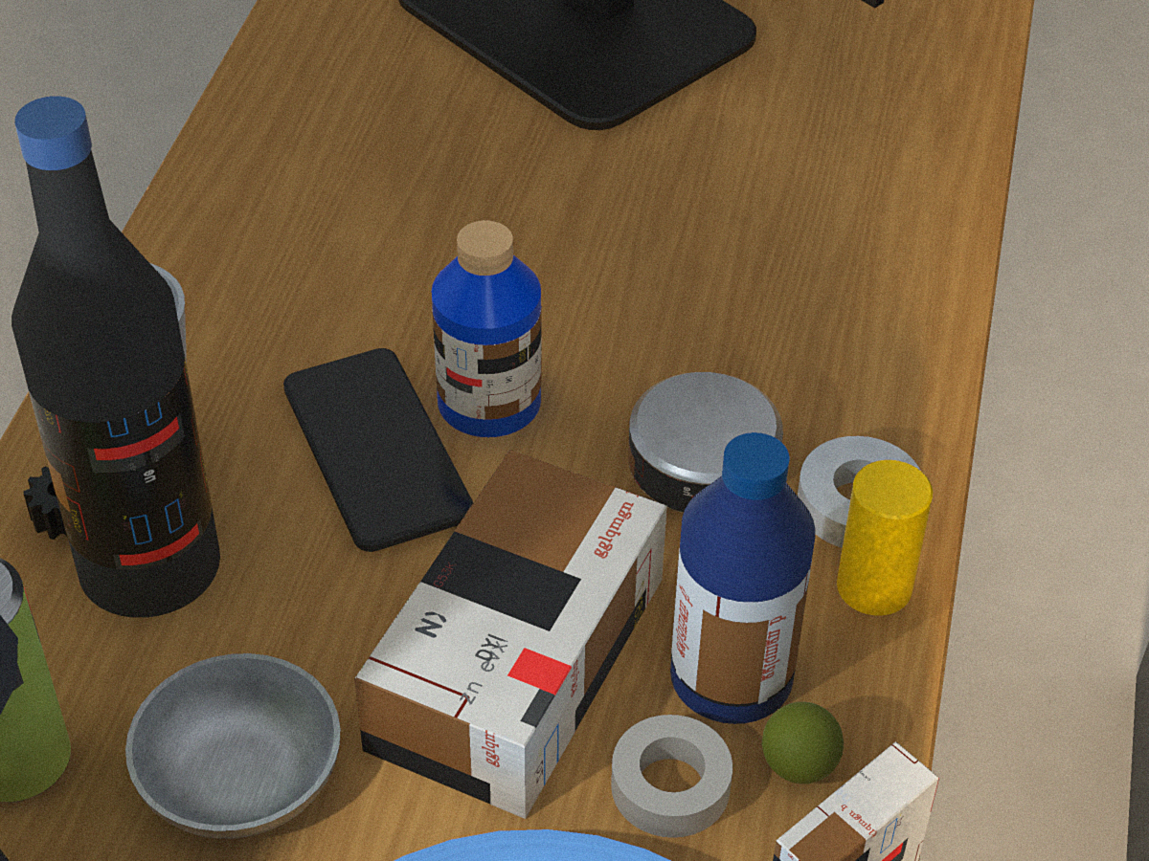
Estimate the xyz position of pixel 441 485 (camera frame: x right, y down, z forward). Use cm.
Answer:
(-7.3, 3.0, 112.2)

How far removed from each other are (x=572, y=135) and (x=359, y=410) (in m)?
0.289

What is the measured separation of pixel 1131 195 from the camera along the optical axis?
2.716 meters

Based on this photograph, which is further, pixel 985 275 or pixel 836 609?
pixel 985 275

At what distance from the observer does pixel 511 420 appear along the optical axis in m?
1.153

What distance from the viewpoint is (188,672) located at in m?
1.005

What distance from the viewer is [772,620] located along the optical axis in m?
0.967

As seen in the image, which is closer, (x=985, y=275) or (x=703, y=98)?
(x=985, y=275)

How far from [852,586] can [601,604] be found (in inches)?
5.84

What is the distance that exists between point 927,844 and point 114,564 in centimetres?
120.3

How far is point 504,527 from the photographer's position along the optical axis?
1.031 meters

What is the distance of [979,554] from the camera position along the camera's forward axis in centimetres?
228.6

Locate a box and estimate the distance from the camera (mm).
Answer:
(511, 632), 985 mm

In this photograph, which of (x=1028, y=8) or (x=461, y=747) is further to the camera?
(x=1028, y=8)

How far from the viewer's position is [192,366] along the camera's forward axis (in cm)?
119.5

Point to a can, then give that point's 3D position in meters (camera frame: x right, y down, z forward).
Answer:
(692, 432), at (0.065, 0.001, 1.115)

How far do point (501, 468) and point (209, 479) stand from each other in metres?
0.182

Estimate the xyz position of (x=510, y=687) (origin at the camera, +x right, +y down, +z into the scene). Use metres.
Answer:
(-0.030, 0.122, 0.963)

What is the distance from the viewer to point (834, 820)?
0.902m
